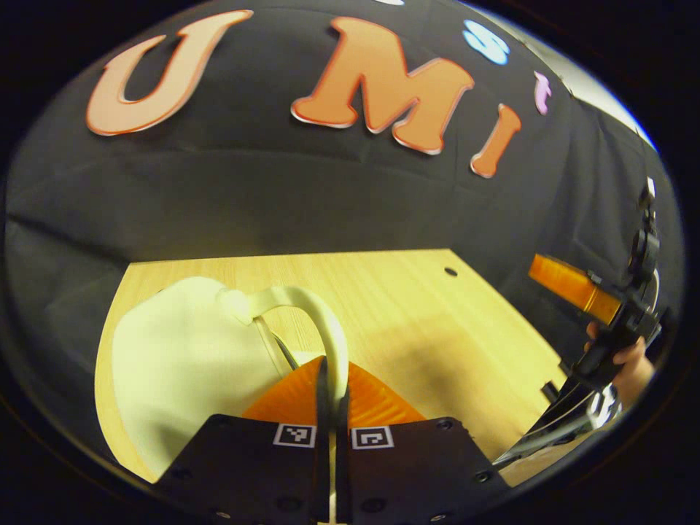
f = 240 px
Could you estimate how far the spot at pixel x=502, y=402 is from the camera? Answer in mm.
332 millimetres

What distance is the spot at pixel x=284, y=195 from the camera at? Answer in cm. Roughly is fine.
47 centimetres

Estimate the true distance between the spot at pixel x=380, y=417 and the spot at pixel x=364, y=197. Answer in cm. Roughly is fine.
54 centimetres

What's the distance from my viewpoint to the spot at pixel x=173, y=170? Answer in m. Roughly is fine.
0.32 metres

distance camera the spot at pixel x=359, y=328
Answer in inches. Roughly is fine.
18 inches

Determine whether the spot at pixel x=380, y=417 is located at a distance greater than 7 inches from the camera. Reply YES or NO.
NO

